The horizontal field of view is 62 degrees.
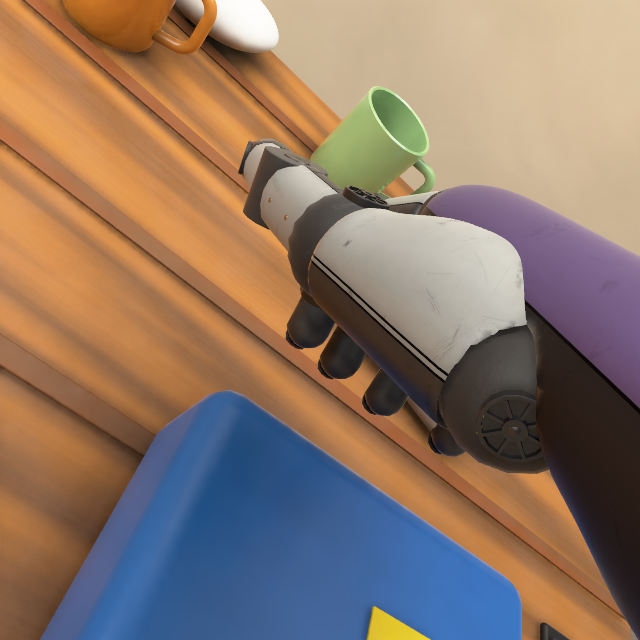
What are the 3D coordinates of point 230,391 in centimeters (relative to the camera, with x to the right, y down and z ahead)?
(-4.8, 3.8, 28.8)

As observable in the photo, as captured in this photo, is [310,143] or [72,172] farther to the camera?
[310,143]

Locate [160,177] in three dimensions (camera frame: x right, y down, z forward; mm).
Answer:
(-130, -116, 437)

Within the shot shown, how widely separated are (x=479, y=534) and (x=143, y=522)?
0.35 m

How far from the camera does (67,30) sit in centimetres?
43.9

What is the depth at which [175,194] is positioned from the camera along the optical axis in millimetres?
439

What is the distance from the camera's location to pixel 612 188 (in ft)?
2.98

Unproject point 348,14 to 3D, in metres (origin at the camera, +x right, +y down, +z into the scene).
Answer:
(0.045, -0.479, 0.839)

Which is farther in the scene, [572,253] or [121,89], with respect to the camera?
[121,89]

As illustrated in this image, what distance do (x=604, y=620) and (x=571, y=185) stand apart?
26.47 inches

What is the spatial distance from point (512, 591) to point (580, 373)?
0.30 meters

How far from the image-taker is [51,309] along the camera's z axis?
1.090 ft

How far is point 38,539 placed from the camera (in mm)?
275

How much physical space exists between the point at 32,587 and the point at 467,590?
24.0cm

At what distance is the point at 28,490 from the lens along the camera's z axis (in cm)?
28.2

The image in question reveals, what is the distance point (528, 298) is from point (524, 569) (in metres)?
0.47

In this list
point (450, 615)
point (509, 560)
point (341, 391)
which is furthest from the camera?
point (509, 560)

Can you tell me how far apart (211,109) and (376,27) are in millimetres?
456

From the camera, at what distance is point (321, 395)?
0.44 m

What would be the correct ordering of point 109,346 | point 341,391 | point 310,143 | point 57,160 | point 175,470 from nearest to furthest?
point 175,470 → point 109,346 → point 57,160 → point 341,391 → point 310,143

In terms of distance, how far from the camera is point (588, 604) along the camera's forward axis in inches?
21.46

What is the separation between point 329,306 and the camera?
169 millimetres

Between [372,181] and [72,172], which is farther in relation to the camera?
[372,181]
